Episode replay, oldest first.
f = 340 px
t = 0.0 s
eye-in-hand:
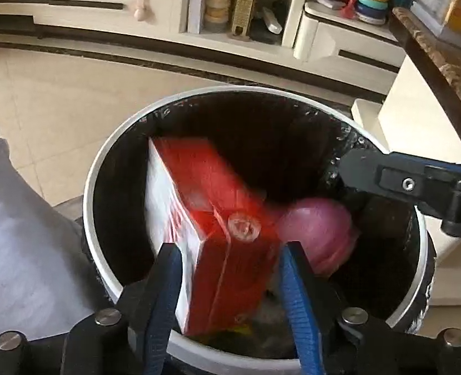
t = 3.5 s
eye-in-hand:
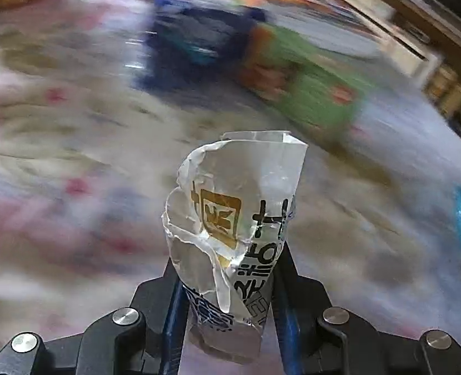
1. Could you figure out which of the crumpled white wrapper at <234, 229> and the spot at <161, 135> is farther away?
The spot at <161, 135>.
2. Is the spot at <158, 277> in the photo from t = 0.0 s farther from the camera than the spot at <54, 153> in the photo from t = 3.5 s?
No.
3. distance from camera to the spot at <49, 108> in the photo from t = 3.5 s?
16.6 cm.
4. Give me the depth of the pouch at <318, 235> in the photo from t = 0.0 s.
19.5 cm.
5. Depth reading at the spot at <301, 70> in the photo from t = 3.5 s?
20.4 cm.
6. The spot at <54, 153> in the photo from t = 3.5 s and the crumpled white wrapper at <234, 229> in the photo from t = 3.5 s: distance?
11.1 cm.
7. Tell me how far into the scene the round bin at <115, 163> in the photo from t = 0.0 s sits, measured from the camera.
18.7 cm.
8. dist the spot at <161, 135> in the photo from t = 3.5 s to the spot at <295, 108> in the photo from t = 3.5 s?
9.1 cm.
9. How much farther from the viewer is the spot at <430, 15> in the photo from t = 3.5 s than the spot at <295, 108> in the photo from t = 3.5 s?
85.9 cm.
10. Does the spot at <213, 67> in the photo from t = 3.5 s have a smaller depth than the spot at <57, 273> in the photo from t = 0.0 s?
No.
